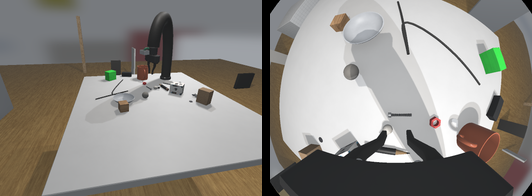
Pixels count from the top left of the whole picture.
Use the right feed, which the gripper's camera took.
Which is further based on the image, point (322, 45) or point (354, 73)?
point (322, 45)

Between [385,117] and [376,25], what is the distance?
258 millimetres

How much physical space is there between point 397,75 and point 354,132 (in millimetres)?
191

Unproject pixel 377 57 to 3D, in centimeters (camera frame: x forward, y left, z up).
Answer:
(22.8, 6.1, 10.4)

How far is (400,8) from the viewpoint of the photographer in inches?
8.49

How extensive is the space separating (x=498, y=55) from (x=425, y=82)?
0.842ft

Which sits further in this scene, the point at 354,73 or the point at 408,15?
the point at 408,15

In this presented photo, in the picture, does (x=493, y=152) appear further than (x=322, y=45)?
No

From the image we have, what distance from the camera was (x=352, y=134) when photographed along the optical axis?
23.5cm

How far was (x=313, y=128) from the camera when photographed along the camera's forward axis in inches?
9.11

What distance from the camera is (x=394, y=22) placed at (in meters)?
0.225

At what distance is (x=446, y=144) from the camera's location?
24.1cm

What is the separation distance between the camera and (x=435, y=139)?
0.240m

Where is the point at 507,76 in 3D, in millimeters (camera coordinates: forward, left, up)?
(971, -1955, 388)

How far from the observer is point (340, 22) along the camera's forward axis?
0.587ft

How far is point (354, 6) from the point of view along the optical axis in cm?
21.7

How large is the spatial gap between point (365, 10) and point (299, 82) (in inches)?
14.35
